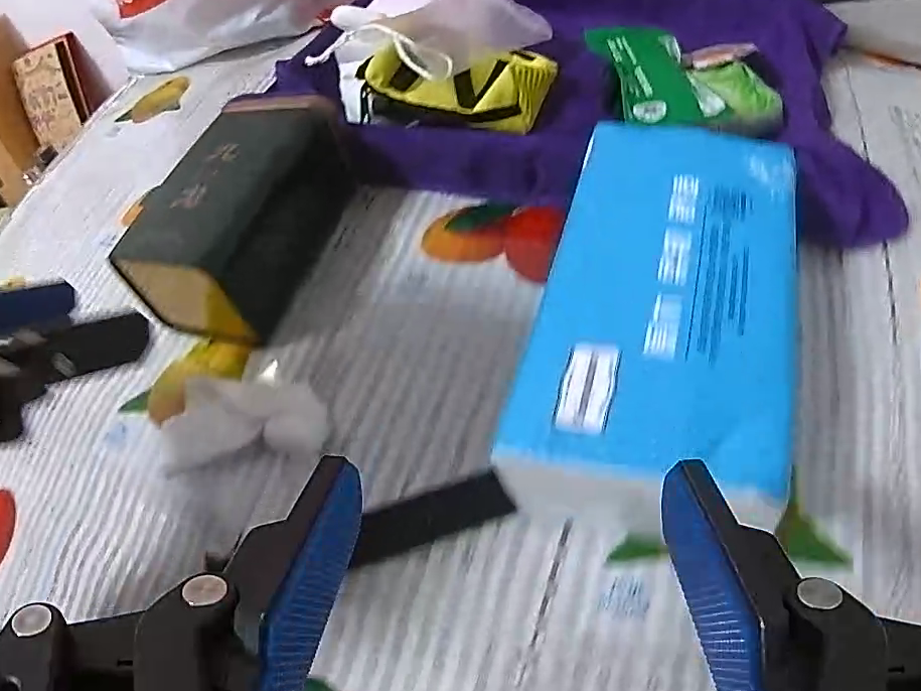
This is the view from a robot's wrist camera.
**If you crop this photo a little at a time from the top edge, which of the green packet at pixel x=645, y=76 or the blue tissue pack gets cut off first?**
the green packet

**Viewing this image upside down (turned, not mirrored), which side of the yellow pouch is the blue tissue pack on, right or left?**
left

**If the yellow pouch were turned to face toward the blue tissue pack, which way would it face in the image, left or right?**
right

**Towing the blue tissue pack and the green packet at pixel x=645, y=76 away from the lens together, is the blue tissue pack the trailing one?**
yes

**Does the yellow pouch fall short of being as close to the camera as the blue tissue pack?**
yes

